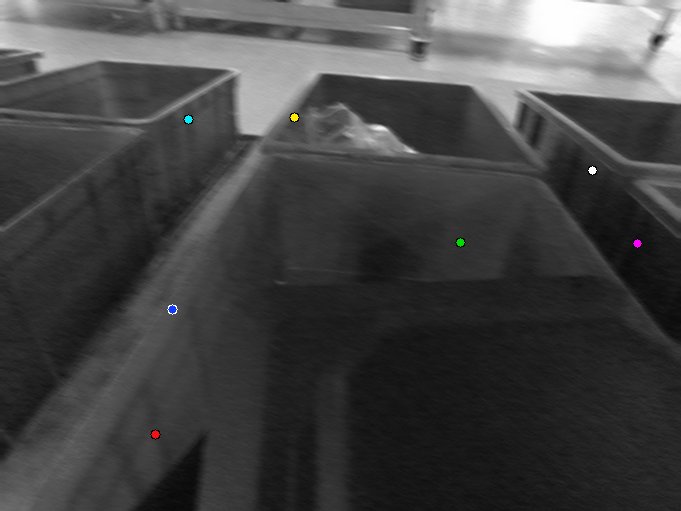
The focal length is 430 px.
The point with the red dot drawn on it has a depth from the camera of 9.4in.
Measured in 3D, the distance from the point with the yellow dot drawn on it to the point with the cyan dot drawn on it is 7.3in.
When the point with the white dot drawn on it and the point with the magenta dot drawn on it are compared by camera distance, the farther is the point with the white dot drawn on it.
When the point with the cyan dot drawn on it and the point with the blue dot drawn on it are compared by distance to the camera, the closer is the point with the blue dot drawn on it.
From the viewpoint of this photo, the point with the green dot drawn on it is 21.1in away.
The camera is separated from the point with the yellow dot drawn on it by 25.3in.
